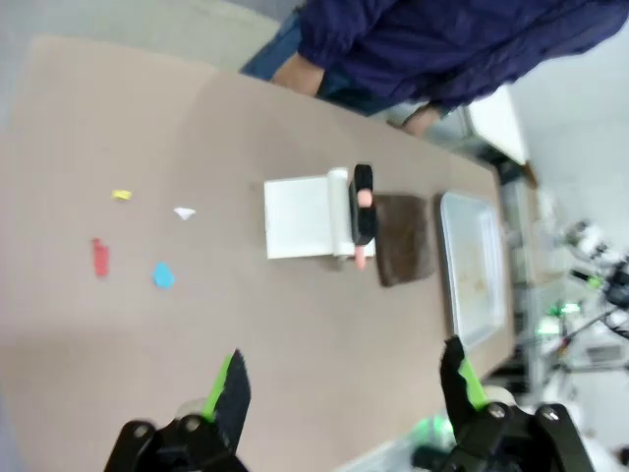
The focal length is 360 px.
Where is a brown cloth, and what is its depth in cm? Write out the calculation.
Position in the image: (403, 248)
Edge pixels: (396, 193), (407, 282)
Apparent size = sqrt((407 - 396)^2 + (282 - 193)^2) = 90 px
Physical size: about 16.2 cm
Distance from the camera = focal length * physical size / apparent size = 360 * 16.2 / 90 = 64.8 cm
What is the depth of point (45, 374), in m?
0.263
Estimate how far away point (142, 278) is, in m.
0.348
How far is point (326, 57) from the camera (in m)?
0.567
